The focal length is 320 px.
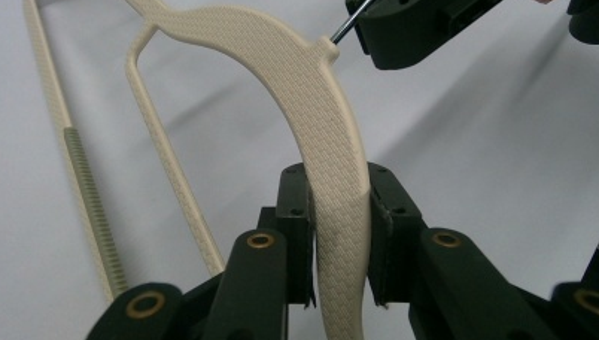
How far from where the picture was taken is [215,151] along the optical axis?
17.5 centimetres

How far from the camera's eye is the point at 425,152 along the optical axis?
0.608 ft

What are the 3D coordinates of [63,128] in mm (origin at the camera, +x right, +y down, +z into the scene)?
(-128, -22, 175)

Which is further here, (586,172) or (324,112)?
(586,172)

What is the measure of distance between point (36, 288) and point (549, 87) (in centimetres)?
31.2

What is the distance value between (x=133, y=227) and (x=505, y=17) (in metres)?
0.297

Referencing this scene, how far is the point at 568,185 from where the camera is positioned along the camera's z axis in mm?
182

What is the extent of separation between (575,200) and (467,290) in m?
0.179

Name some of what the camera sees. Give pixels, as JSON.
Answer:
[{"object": "cream hanger", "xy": [312, 111]}]

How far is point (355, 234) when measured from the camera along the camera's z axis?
80 mm

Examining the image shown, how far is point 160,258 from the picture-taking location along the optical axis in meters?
0.146

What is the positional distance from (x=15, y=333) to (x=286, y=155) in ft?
0.453

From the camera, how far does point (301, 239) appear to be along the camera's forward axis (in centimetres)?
7.3

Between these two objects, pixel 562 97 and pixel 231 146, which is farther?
pixel 562 97

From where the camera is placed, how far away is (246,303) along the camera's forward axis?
0.051m

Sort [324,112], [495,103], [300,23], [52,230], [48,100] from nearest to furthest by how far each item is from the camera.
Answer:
1. [324,112]
2. [52,230]
3. [48,100]
4. [495,103]
5. [300,23]

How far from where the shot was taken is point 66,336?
12.9cm

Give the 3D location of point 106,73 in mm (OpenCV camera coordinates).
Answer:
(-117, -58, 195)
